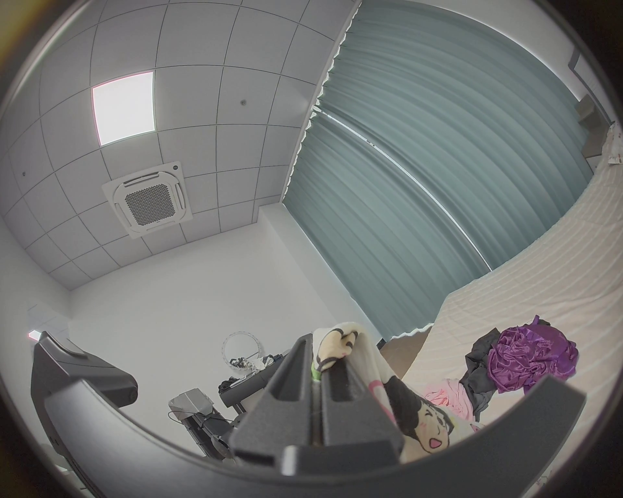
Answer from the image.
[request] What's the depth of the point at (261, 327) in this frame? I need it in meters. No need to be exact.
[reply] 2.1 metres
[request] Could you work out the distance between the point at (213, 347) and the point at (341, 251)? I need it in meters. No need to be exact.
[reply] 2.1 metres
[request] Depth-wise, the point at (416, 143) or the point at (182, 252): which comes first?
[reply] the point at (416, 143)
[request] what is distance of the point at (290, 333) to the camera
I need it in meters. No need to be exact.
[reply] 2.2 metres
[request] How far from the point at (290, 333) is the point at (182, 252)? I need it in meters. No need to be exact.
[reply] 2.1 metres
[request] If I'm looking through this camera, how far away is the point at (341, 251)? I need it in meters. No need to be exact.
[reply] 2.3 metres
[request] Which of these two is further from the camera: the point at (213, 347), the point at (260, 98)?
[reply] the point at (213, 347)
